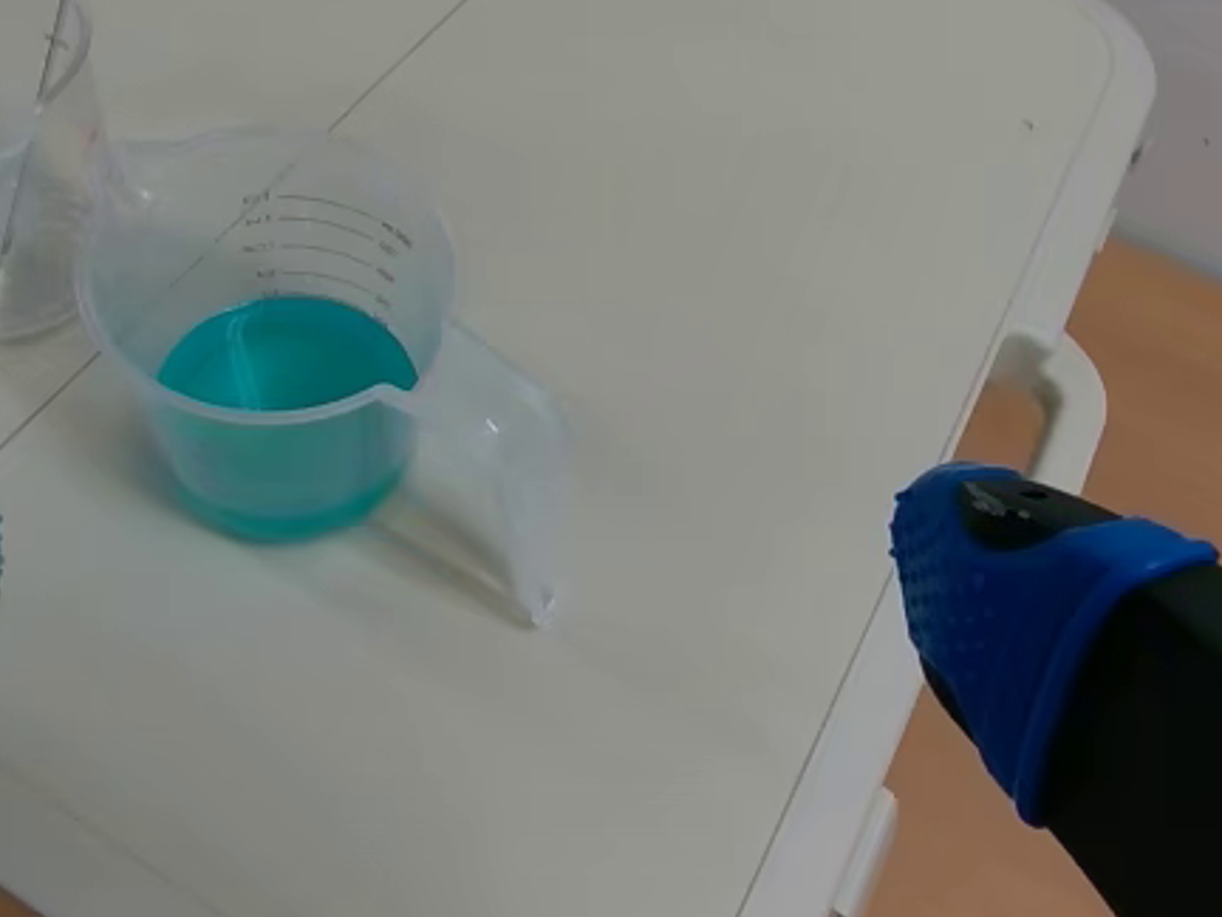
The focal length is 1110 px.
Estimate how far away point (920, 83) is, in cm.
47.7
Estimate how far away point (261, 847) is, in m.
0.29
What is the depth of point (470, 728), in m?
0.31
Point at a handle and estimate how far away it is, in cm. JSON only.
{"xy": [1056, 375], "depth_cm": 41.8}
